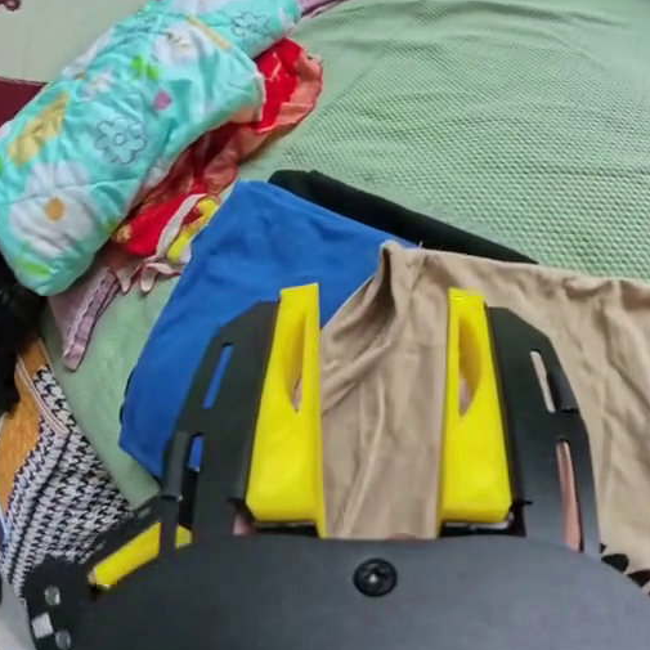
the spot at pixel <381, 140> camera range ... 0.347 m.
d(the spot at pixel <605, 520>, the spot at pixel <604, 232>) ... 0.220 m.
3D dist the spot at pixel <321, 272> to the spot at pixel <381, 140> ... 0.183 m.
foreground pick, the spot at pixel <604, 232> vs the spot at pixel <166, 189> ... The spot at pixel <604, 232>.
